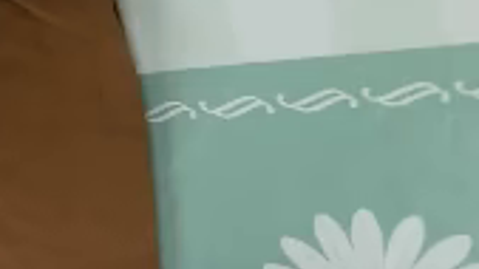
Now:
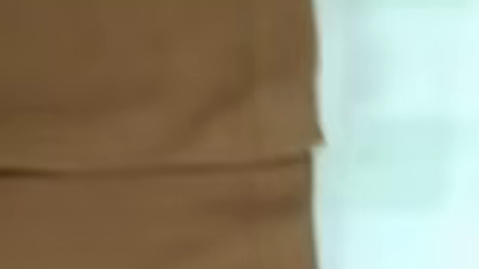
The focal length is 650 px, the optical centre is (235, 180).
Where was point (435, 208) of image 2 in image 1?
out of view
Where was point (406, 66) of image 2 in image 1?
out of view
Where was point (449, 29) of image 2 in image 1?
out of view
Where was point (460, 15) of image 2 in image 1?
out of view
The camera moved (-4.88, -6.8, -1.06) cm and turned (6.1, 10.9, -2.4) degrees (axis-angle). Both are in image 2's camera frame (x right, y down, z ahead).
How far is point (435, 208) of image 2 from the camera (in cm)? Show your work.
In image 1: out of view, so can't triangulate
Depth by eye ~ 25.4 cm
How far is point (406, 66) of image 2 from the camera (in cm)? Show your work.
In image 1: out of view, so can't triangulate
Depth by eye ~ 22.9 cm
